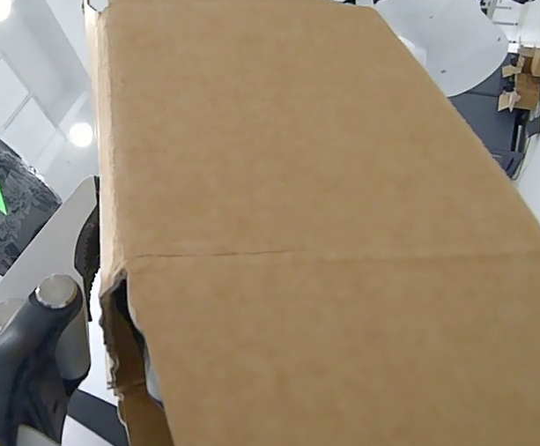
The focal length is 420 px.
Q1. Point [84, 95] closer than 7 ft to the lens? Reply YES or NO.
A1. NO

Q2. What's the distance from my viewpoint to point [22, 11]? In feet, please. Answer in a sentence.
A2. The image puts point [22, 11] at a depth of 11.3 ft.

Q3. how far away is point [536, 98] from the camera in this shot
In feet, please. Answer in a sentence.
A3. Measured from the camera, point [536, 98] is 12.9 ft away.

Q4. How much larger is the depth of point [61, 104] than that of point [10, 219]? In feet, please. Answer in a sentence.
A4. Point [61, 104] is more remote from the camera than point [10, 219] by 12.1 ft.

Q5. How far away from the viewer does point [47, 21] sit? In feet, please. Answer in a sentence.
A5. From where the picture was taken, point [47, 21] is about 11.9 ft away.

